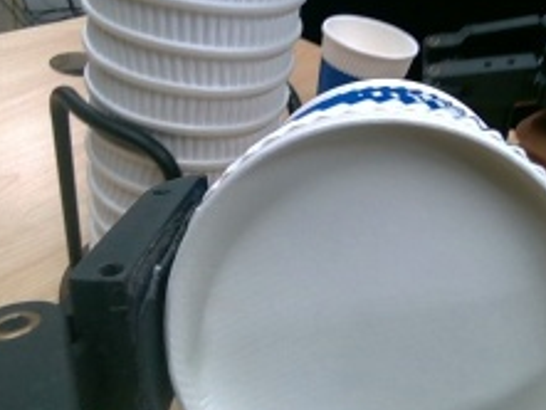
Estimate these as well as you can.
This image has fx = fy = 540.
From where the picture was taken, pixel 218,211 is about 7.8 cm away.
The distance between the camera and pixel 196,164 comes out to 19.7 cm.
The scene depth at pixel 332,408 is 8.3 cm.
Pixel 483,154 is at a depth of 7.2 cm.
Along the camera's viewing axis, pixel 324,389 is 8.3 cm out.
